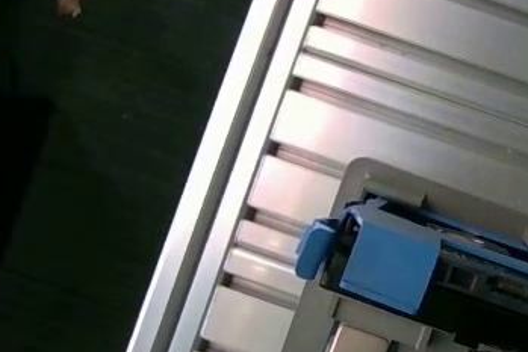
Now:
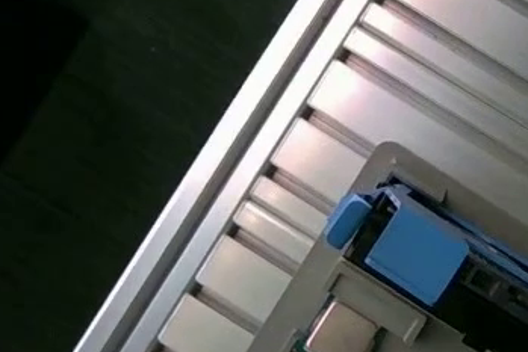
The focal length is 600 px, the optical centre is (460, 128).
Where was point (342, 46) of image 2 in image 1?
[292, 74]
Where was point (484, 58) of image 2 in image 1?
[434, 55]
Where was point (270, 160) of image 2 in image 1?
[247, 203]
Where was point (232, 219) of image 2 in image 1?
[223, 269]
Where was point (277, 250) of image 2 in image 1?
[275, 288]
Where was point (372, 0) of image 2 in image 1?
[311, 23]
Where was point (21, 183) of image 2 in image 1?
[26, 277]
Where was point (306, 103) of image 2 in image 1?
[269, 139]
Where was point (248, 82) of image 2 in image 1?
[208, 131]
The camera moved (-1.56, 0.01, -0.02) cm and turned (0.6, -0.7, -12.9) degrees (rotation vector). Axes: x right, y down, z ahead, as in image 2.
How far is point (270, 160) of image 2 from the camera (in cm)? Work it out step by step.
Same point in image 1: (247, 203)
Lens distortion: small
Corrected for the turn = (247, 203) rotated by (-0.6, 0.7, 12.9) degrees = (243, 161)
Disparity in x = 243 - 270 = -27 px
Pixels from centre = 243 - 460 = -217 px
Depth = (focal length · move right - pixels from centre · move ahead) / disparity = (600 · (-1.56) - (-217) · (-0.02)) / (-27) = (-936 - 4.34) / (-27) = -940.34 / (-27) = 34.8 cm
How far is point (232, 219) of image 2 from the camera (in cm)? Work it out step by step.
Same point in image 1: (223, 269)
Lens distortion: small
Corrected for the turn = (223, 269) rotated by (-0.6, 0.7, 12.9) degrees = (205, 219)
Disparity in x = 205 - 232 = -27 px
Pixels from centre = 205 - 460 = -255 px
Depth = (focal length · move right - pixels from centre · move ahead) / disparity = (600 · (-1.56) - (-255) · (-0.02)) / (-27) = (-936 - 5.1) / (-27) = -941.1 / (-27) = 34.9 cm
